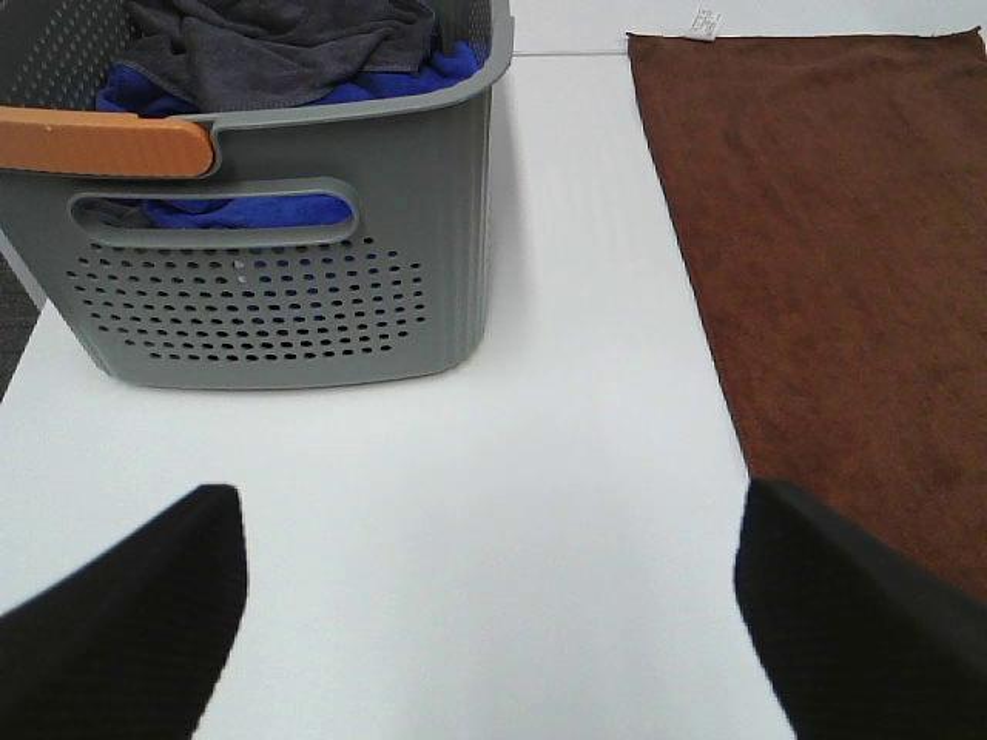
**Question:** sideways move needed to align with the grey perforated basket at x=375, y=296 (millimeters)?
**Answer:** 55 millimeters left, more or less.

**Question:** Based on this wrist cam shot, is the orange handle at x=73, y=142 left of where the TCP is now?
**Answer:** yes

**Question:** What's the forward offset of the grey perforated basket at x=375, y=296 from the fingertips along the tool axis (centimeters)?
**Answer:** The grey perforated basket at x=375, y=296 is 26.8 centimeters ahead.

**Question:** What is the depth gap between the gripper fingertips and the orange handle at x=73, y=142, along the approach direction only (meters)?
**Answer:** Something like 0.204 meters.

